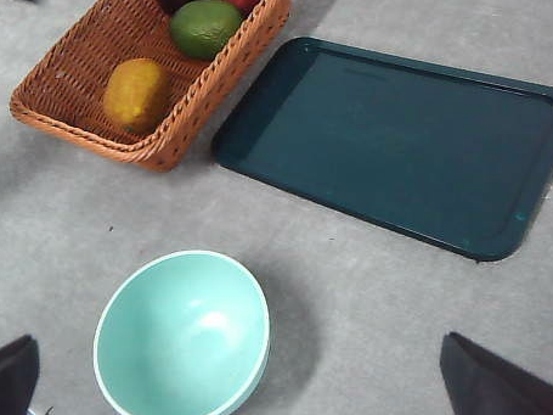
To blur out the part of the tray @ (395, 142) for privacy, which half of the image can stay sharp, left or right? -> Left
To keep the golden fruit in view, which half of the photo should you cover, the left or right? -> Right
